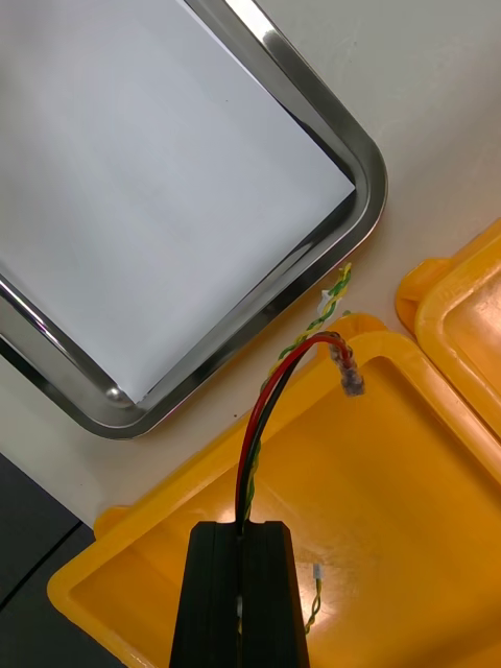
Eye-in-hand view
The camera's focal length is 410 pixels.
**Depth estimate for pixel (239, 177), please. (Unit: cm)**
25.5cm

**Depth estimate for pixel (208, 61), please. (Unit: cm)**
23.8cm

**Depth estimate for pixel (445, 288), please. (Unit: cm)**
20.6cm

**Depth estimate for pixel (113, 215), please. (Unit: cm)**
26.9cm

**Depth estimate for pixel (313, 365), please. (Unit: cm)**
22.6cm

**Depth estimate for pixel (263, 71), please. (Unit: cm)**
22.9cm

